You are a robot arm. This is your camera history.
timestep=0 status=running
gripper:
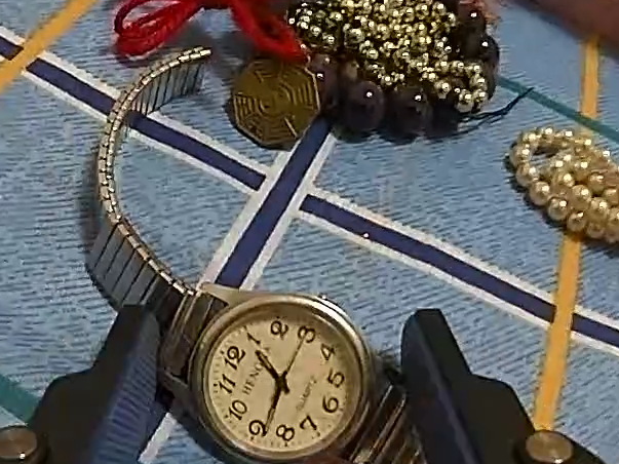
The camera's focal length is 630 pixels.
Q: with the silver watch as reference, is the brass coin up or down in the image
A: up
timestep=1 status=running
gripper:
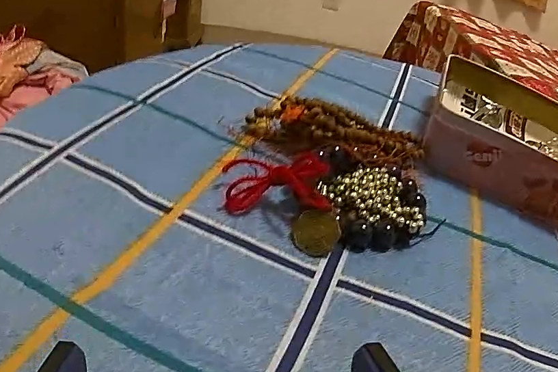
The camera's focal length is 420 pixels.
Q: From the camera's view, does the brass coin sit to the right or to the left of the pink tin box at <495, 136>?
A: left
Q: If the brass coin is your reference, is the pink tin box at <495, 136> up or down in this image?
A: up
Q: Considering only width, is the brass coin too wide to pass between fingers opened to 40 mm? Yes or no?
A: no
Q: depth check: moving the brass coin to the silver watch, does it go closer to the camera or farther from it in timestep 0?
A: closer
